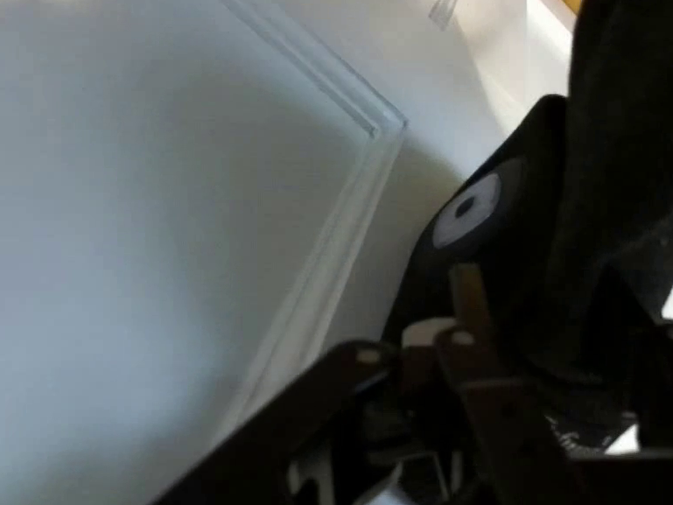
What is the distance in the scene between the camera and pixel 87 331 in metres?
0.182

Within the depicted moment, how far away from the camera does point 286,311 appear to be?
226 millimetres

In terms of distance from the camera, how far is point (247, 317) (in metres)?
0.216

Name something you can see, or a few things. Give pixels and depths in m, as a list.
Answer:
- sock (657,95): 0.122 m

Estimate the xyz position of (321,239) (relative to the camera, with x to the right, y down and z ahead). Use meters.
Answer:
(-0.006, -0.005, 0.264)

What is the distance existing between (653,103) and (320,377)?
0.085 meters

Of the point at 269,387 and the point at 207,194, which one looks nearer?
the point at 269,387

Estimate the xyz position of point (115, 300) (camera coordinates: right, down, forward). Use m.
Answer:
(-0.062, 0.014, 0.192)

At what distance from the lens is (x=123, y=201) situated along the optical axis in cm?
21.5

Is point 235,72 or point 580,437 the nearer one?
point 580,437

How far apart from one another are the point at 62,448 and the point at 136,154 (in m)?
0.106

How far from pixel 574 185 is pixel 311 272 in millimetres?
121

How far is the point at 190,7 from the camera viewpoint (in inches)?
12.27

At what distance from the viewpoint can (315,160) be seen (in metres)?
0.299

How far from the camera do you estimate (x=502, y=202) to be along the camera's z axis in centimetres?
19.4

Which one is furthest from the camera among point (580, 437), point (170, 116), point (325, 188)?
point (325, 188)

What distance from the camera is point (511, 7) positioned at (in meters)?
0.710

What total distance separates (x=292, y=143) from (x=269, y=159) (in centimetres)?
2.3
